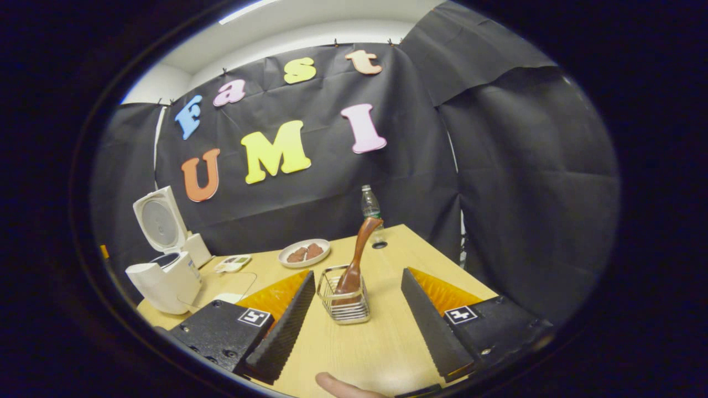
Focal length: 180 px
The camera is separated from pixel x=500, y=247 by 60.7 centimetres.
Going straight from pixel x=368, y=175 to pixel x=323, y=87 covers 65.4 centimetres.
The camera sees pixel x=406, y=304 at a depth of 27.1 centimetres.
The z-distance from the camera to pixel x=462, y=219 is 88.7 centimetres.
The range from the camera to pixel x=368, y=175 is 83.1 centimetres.
Pixel x=342, y=92 is at a depth of 80.4 centimetres.
Pixel x=307, y=131 appears at a camera distance of 82.0 centimetres.
Seen from the camera, pixel x=323, y=87 lies at a depth of 80.8 centimetres.
